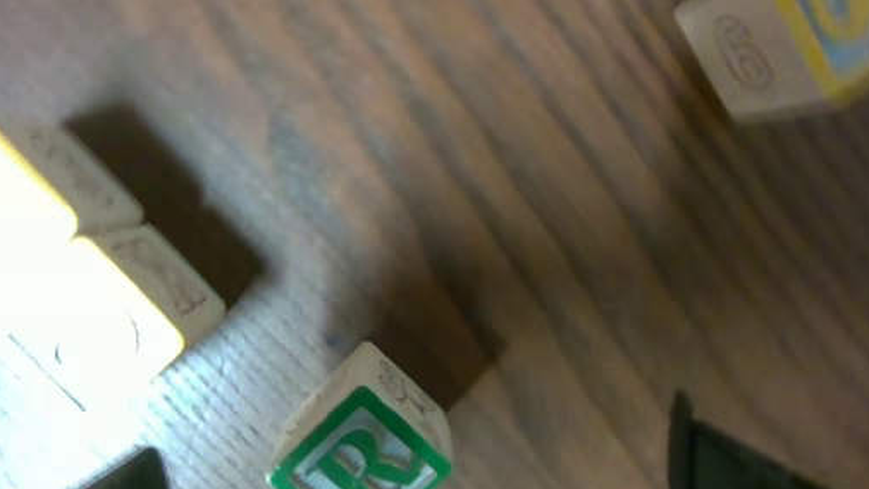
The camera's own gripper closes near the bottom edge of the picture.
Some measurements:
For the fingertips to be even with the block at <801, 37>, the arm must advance 1.7 in.
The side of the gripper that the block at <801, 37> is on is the right.
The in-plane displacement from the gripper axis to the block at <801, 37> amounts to 2.9 in right and 2.7 in up.
